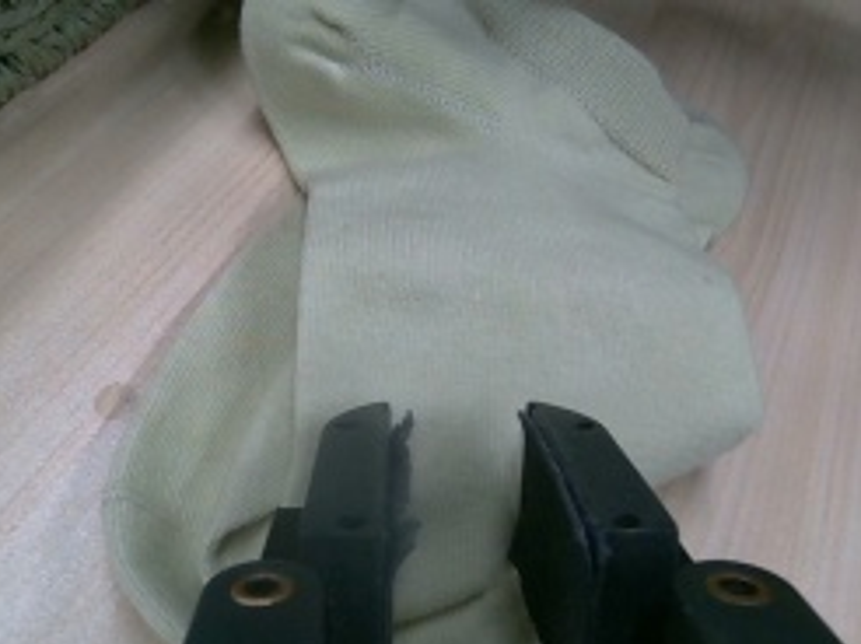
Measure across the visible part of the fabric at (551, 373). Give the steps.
Actual span ~ 8.9 cm
Opposite edges: (222, 283), (749, 428)
Span in the image = sqrt((749 - 222)**2 + (428 - 283)**2) = 547 px
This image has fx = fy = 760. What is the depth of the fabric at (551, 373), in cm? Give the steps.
Depth = focal length * actual span / span in the image = 760 * 8.9 / 547 = 12.4 cm
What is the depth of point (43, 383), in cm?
11.2
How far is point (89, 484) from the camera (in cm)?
10.6
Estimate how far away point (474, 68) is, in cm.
14.7
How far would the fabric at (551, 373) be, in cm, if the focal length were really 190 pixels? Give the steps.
Depth = focal length * actual span / span in the image = 190 * 8.9 / 547 = 3.1 cm
